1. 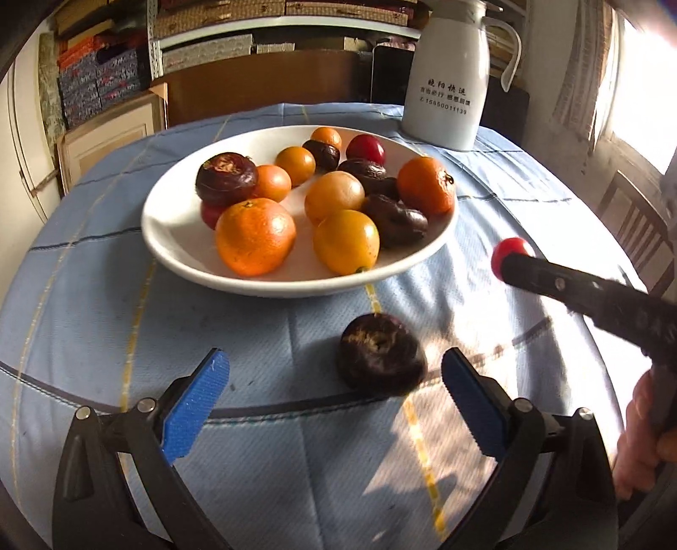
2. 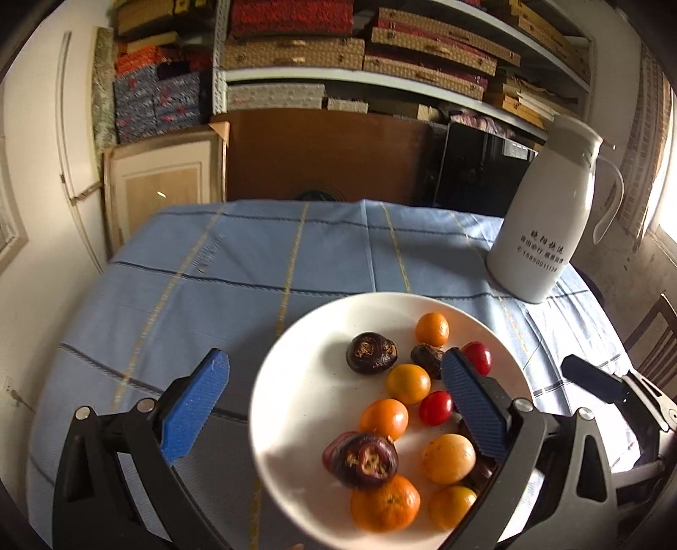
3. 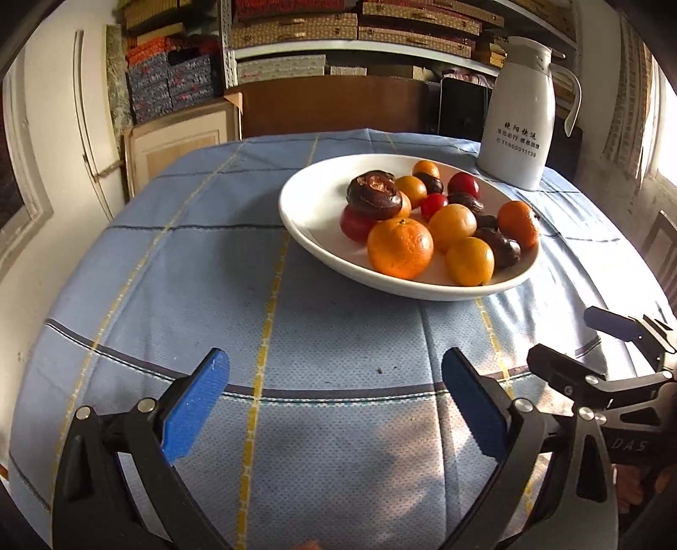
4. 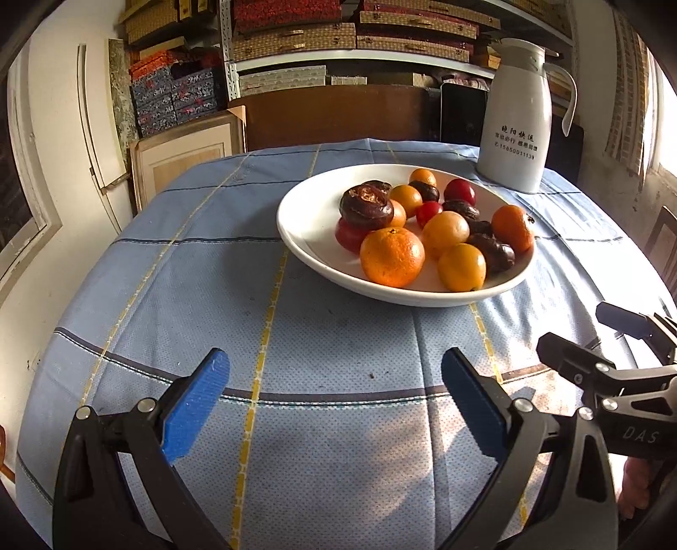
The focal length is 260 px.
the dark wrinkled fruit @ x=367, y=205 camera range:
18cm.
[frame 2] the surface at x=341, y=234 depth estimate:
42cm.
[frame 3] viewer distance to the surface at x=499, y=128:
33cm.
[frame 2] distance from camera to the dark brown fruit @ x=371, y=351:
22cm.
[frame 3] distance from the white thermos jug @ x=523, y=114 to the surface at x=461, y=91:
77cm.
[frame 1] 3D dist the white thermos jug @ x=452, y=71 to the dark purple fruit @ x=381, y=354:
41cm.
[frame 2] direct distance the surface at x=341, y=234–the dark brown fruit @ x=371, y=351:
24cm.
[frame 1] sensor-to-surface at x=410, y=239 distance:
15cm.
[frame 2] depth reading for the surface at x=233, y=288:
30cm.
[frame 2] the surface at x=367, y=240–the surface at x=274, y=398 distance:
29cm.
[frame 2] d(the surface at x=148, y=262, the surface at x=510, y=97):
133cm.
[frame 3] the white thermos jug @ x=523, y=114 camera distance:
28cm.
